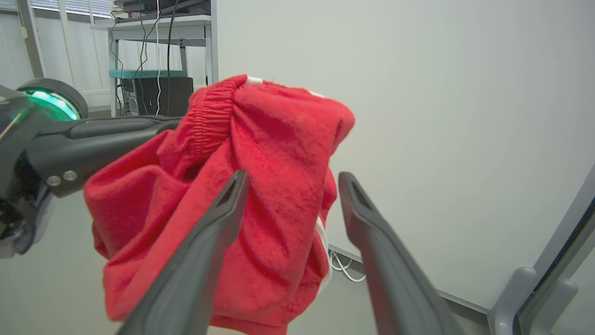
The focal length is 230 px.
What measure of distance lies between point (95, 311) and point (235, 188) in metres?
0.790

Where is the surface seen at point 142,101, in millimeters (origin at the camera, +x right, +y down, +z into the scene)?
(-1136, -480, 1669)

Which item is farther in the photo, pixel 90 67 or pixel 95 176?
pixel 90 67

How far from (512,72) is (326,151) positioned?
555 mm

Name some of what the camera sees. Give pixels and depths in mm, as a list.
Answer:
- computer (154, 95): 1721 mm

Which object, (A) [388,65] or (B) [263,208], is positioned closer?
(B) [263,208]

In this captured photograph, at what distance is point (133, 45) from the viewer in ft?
5.441

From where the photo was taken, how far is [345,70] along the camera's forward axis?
1.870 feet

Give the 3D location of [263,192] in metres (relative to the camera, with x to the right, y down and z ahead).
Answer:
(-0.012, 0.011, 0.091)

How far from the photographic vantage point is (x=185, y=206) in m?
0.089

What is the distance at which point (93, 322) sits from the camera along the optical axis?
54.4cm

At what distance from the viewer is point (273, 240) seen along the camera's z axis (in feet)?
0.296

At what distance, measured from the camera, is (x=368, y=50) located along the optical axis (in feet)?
1.740

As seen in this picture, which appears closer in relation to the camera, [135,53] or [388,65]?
[388,65]

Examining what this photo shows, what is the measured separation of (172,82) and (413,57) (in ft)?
6.212

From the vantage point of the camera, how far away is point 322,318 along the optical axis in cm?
61.0

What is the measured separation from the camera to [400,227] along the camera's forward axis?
623mm

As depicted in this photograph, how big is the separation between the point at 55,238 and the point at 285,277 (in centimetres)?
113.2
